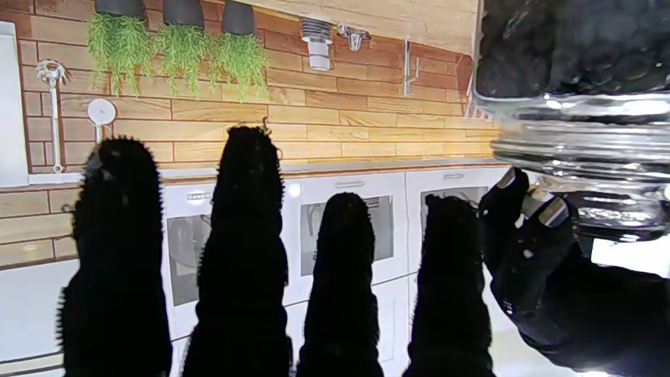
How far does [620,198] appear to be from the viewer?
195 mm

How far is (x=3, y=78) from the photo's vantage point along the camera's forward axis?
0.437m

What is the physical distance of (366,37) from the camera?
772 mm

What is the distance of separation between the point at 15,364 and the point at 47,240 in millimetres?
144

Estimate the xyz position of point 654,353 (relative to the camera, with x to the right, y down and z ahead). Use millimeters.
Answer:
(163, 85, 227)

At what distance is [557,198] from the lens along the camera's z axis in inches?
8.02

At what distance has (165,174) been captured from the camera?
553 millimetres

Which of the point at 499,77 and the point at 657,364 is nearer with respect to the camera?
the point at 499,77

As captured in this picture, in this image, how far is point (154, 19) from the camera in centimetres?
53.4

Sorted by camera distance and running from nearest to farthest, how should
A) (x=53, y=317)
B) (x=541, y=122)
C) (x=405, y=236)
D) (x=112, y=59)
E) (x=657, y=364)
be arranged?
(x=541, y=122) < (x=657, y=364) < (x=53, y=317) < (x=112, y=59) < (x=405, y=236)

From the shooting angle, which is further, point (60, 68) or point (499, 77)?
point (60, 68)

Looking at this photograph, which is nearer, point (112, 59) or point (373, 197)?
point (112, 59)

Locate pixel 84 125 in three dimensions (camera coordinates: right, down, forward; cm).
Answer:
(-30.0, -7.6, 48.9)

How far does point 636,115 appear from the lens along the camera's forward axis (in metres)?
0.173

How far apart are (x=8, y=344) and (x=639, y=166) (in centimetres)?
58.6

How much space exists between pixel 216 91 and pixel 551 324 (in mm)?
501

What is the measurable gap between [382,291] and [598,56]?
708 mm

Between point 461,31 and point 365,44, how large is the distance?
20.2 cm

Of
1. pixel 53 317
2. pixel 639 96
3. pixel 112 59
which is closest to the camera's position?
pixel 639 96

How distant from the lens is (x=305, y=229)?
2.306 ft

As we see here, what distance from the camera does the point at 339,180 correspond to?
0.741m

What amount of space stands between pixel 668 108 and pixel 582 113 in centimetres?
2.7

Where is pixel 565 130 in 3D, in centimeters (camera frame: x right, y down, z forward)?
(9.6, -2.4, 18.7)
